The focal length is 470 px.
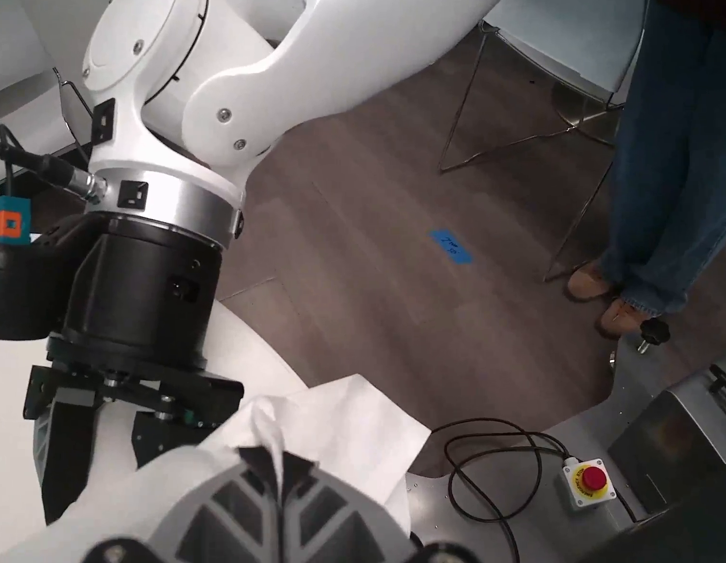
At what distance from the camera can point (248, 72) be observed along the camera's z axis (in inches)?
8.07

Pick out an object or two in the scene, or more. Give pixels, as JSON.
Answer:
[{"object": "napkin", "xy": [335, 417]}]

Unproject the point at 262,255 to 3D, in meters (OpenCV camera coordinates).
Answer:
(-0.290, -0.085, 1.380)

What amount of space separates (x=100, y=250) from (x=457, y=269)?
3.830 feet

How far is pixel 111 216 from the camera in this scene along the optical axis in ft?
0.633

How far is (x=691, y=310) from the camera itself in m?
1.158

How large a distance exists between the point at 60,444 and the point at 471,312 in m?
1.072

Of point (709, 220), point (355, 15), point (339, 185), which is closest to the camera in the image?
point (355, 15)

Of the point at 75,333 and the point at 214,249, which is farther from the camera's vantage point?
the point at 214,249

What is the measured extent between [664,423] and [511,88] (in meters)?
1.521

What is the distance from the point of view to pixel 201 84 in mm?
204

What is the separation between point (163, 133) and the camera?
213 millimetres

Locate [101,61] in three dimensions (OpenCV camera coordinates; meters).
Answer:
(-0.122, -0.109, 0.206)

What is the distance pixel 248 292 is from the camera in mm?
1286

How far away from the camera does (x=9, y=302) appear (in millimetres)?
158

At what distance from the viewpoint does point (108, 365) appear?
0.592 feet

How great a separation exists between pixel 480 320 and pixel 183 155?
1048 mm

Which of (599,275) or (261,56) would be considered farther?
(599,275)
